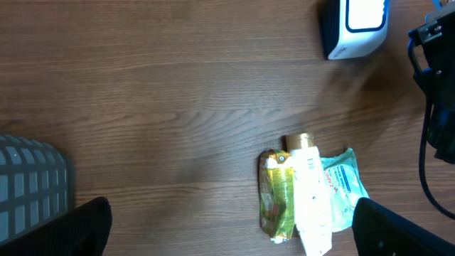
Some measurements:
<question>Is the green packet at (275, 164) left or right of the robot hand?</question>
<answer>right</answer>
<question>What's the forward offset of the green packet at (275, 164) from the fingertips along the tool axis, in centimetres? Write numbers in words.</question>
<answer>twenty-three centimetres</answer>
